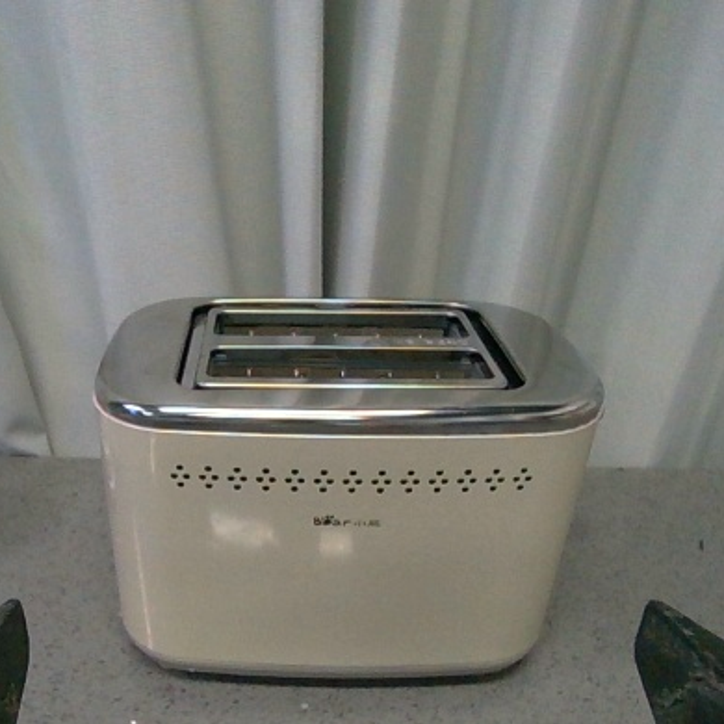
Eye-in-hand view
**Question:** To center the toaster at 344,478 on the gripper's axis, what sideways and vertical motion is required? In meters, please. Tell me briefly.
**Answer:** It's 0.031 meters to the right and 0.110 meters down.

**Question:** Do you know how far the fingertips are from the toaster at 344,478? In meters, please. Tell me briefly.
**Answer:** Close to 0.243 meters.

